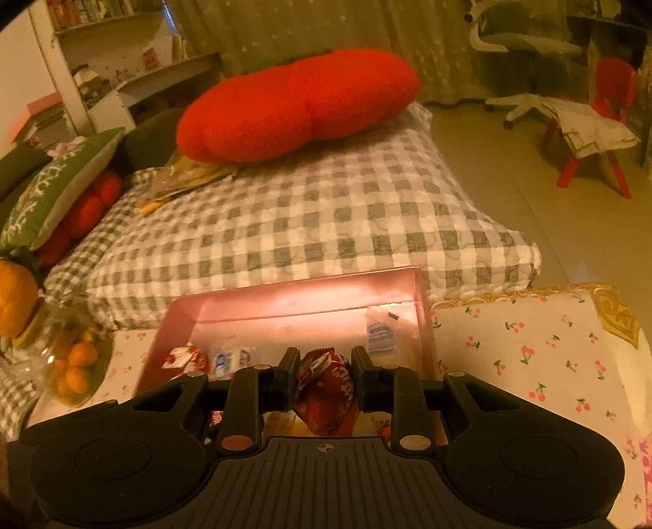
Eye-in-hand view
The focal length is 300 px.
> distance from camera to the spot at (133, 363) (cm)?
About 32 cm
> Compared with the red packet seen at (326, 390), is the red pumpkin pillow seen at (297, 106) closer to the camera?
No
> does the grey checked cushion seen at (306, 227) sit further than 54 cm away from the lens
No
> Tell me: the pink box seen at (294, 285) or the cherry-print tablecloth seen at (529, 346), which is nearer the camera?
The cherry-print tablecloth
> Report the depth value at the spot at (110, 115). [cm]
About 95 cm
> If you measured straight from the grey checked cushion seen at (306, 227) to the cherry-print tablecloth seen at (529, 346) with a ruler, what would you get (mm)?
About 231 mm
